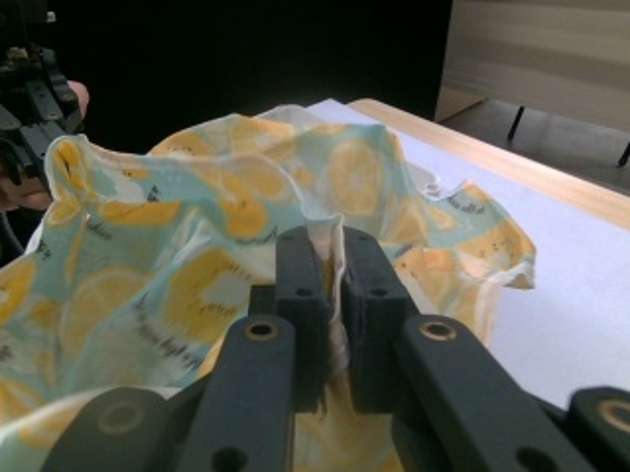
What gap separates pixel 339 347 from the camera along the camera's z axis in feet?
0.288

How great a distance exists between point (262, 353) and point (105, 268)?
0.107 meters

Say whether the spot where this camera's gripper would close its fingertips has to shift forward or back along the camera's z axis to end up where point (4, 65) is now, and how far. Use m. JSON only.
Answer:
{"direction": "forward", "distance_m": 0.110}

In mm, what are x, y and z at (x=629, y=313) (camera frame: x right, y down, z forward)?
(248, 62, 356)

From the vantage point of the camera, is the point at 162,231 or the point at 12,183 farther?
the point at 12,183

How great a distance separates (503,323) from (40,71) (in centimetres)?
37.3

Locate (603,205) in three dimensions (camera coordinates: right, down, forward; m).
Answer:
(0.317, -0.034, 0.493)

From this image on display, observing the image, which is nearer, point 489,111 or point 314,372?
point 314,372

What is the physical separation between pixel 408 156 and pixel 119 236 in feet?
1.596

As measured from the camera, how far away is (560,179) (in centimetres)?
53.9

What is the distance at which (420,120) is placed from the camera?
703 mm

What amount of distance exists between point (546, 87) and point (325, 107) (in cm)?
111.6

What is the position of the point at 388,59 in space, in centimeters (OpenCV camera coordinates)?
(22.9, -55.1, 135.4)

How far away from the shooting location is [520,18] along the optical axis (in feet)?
4.797

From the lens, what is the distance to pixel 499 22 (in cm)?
152.1

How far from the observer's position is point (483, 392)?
0.058 m

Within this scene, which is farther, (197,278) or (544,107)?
(544,107)

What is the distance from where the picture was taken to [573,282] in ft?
1.269

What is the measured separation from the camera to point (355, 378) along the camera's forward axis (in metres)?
0.082

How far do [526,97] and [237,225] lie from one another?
1.680 meters

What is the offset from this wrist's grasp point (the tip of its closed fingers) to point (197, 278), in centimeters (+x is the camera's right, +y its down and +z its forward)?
(-4.3, 0.7, 4.0)

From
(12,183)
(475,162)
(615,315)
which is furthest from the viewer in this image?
(475,162)

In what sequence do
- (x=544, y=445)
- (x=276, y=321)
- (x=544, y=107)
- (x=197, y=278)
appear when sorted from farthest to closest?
(x=544, y=107) → (x=197, y=278) → (x=276, y=321) → (x=544, y=445)

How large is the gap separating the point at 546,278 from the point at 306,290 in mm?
375

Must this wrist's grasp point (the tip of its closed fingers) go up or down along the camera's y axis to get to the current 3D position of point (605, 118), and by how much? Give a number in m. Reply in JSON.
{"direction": "up", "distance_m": 0.378}

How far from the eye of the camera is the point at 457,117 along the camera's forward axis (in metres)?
2.071

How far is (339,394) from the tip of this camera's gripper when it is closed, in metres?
0.035
